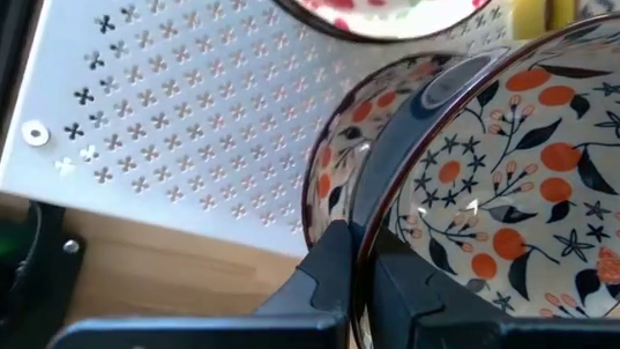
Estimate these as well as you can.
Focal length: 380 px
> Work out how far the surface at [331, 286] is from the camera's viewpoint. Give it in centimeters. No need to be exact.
7
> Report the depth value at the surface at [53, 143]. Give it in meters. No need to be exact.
0.17
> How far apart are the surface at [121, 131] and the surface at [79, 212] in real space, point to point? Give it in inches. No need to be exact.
7
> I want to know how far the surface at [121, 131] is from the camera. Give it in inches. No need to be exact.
7
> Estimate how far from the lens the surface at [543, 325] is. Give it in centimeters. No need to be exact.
3
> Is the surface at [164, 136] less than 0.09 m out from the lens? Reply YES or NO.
NO
